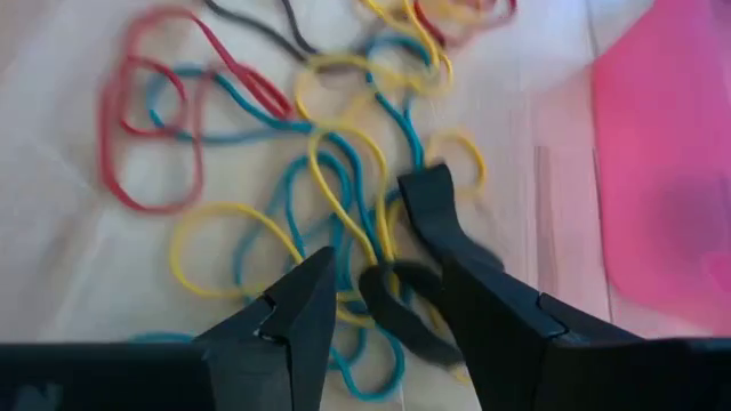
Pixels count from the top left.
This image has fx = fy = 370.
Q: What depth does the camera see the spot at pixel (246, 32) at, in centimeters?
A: 16.3 cm.
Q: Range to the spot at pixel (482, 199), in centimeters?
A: About 17.8 cm from the camera.
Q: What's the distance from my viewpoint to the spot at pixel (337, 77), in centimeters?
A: Roughly 17.2 cm.
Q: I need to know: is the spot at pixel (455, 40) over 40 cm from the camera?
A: no
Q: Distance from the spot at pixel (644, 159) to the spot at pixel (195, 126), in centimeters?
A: Approximately 20.9 cm.
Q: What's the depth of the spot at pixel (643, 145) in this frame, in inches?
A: Maybe 7.4 in.
